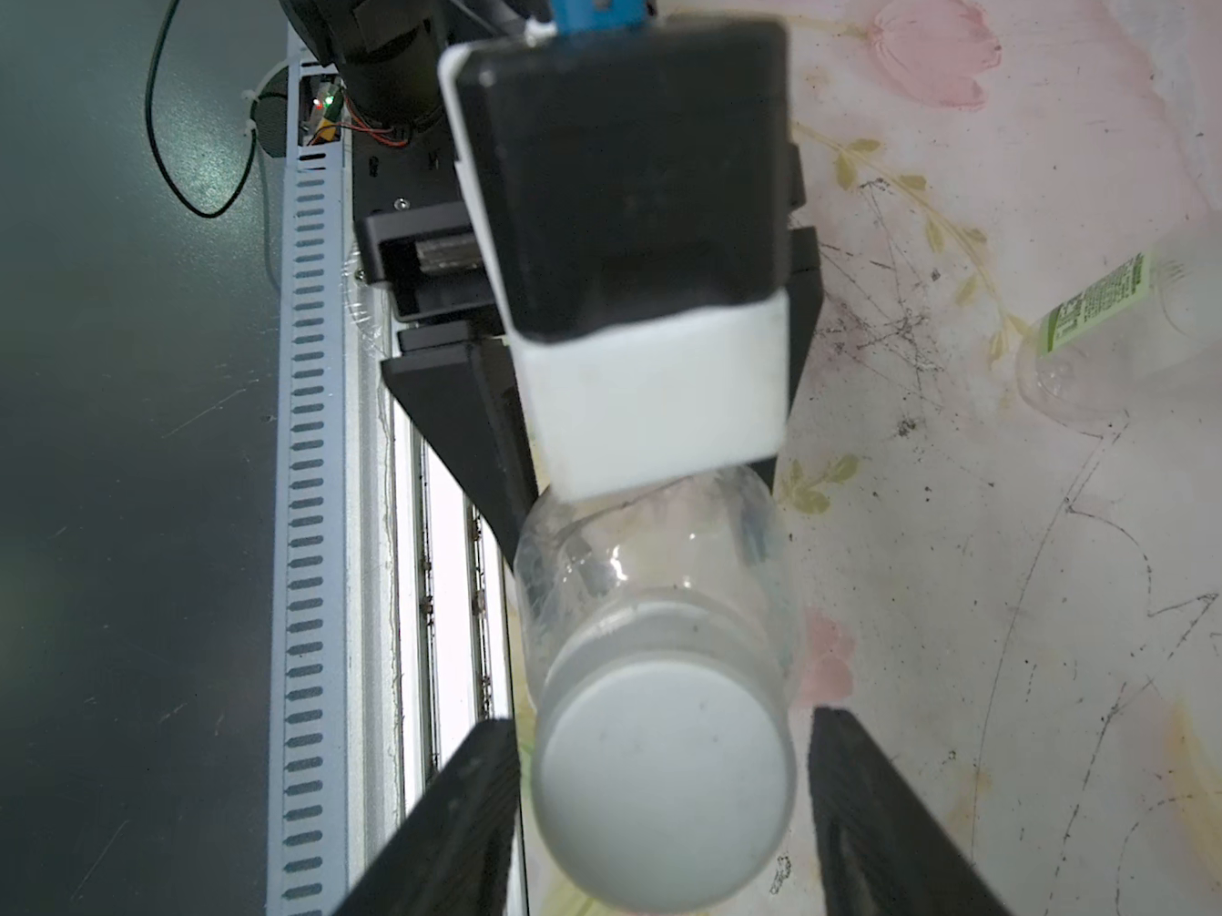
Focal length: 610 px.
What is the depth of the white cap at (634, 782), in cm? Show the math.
Physical size ≈ 3.7 cm
Endpoints: (531, 779), (794, 787)
Size in pixels = √((794 − 531)² + (787 − 779)²) = 263 px
Distance from the camera = focal length × physical size ÷ size in pixels = 610 × 3.7 ÷ 263 = 8.6 cm
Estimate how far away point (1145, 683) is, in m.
0.370
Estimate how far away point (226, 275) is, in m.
0.409
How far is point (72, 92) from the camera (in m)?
0.439
